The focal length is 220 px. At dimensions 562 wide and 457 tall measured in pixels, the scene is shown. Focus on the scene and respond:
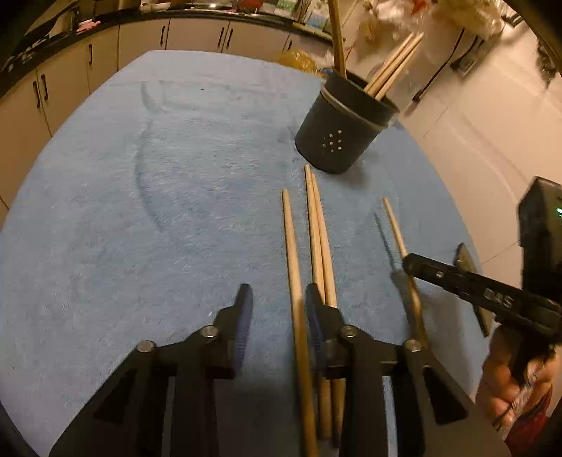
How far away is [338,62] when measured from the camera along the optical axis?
154 mm

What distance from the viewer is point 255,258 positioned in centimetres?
14.9

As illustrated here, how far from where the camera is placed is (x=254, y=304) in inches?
5.22

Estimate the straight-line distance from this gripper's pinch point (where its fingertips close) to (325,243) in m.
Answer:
0.061

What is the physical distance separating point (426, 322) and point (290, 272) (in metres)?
0.160

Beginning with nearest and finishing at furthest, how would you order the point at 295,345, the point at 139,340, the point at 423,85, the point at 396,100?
the point at 139,340
the point at 295,345
the point at 396,100
the point at 423,85

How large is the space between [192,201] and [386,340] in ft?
0.632

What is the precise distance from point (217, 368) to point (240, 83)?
37.1cm

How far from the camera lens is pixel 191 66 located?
0.927ft

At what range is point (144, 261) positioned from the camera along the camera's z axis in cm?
12.0

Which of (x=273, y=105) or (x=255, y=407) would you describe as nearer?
(x=255, y=407)

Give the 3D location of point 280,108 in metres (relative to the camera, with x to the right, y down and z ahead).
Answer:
(0.002, -0.182, 0.275)

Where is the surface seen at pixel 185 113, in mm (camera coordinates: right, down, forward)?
(-108, -141, 206)

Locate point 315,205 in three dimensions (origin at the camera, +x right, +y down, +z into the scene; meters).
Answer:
(0.032, -0.026, 0.190)

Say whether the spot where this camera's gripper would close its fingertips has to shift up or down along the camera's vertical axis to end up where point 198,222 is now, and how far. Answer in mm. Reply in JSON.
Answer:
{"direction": "up", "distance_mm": 43}

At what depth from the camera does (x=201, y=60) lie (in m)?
0.308

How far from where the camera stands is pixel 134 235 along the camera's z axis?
0.409 ft

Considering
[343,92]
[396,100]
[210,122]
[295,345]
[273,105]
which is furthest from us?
[396,100]

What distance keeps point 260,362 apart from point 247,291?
47 mm

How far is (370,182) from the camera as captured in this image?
0.251 meters

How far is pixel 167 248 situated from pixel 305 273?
99 millimetres

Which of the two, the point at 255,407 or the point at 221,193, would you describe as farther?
the point at 221,193

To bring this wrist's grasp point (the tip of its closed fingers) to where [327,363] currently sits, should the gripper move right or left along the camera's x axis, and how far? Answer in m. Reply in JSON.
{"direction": "right", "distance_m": 0.017}

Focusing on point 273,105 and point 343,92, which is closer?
point 343,92

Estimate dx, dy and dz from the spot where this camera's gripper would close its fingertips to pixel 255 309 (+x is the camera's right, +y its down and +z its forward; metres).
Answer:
(-0.015, 0.013, 0.001)

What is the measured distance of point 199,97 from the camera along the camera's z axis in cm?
23.0

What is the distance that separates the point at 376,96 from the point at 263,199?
0.561 ft
